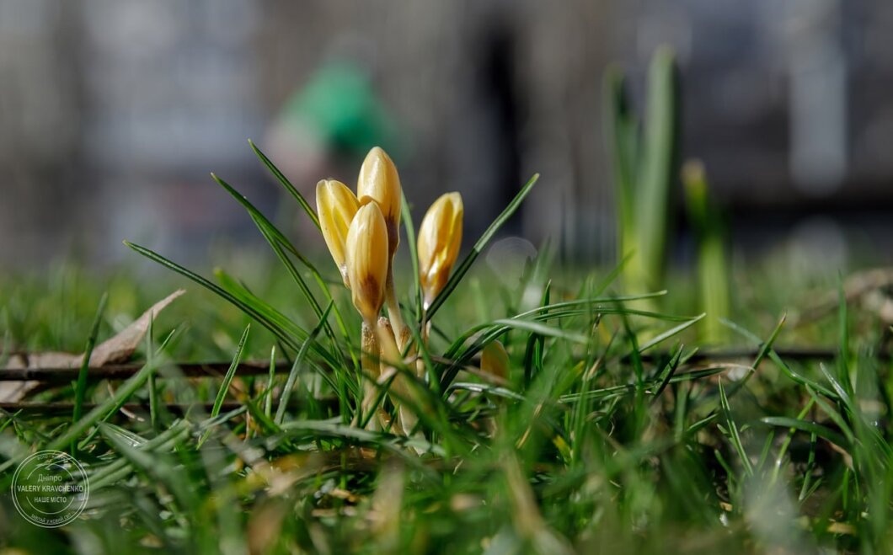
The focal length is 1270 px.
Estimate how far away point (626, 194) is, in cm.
56.5
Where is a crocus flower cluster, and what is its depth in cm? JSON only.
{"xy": [375, 253], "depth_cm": 33.6}
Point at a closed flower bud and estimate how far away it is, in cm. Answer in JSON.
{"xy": [368, 260], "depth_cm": 33.6}
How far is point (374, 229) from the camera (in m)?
0.334
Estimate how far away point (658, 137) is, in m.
0.531
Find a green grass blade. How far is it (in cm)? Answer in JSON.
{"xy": [657, 165], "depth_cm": 53.2}
